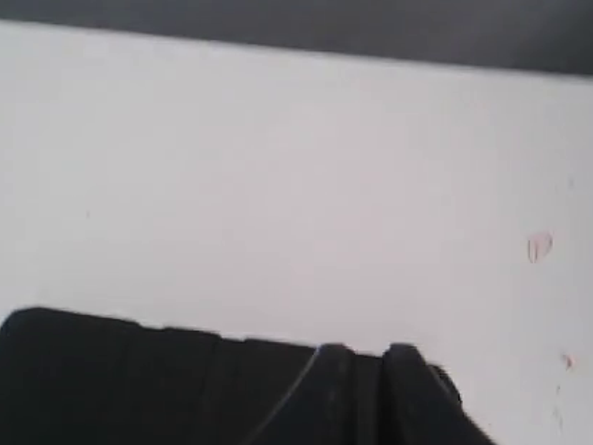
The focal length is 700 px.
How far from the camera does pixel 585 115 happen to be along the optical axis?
18.27 inches

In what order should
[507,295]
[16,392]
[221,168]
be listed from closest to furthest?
[16,392]
[507,295]
[221,168]

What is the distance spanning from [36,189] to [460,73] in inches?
11.39

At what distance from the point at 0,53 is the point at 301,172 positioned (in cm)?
23.6

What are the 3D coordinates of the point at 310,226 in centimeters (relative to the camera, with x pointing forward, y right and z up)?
(43.0, 0.8, -0.3)

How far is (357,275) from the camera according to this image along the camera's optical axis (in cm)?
41.0

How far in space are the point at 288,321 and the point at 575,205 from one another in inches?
7.54

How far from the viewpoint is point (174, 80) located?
19.67 inches

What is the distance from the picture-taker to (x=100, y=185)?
1.491 feet

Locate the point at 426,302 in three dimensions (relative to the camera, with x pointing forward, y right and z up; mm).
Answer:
(397, 74, -46)

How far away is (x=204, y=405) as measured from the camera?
1.025 ft

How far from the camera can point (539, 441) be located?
0.351 meters

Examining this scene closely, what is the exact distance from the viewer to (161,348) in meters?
0.330

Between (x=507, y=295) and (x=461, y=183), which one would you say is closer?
(x=507, y=295)

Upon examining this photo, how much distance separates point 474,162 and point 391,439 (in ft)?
1.232

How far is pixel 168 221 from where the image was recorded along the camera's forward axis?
43.7 cm

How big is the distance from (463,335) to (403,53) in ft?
1.818

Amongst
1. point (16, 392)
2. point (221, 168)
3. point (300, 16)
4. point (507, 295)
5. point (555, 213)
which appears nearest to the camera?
point (16, 392)

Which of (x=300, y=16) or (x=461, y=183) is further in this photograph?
(x=300, y=16)

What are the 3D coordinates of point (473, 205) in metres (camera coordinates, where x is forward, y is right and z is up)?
(0.431, 0.110, 0.011)

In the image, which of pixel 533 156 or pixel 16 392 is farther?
pixel 533 156

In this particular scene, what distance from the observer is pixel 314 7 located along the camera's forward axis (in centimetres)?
82.4

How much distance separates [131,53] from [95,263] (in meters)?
0.171
